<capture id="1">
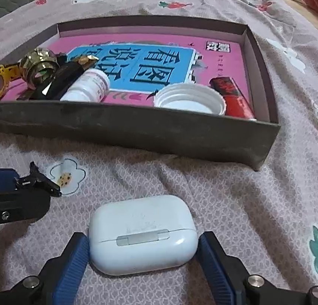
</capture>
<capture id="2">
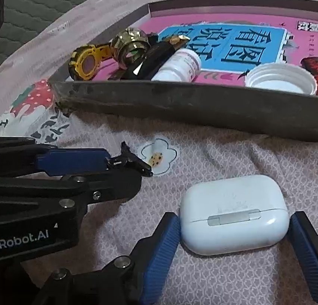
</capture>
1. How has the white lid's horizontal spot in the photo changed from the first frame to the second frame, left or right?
right
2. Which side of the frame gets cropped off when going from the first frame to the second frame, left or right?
right
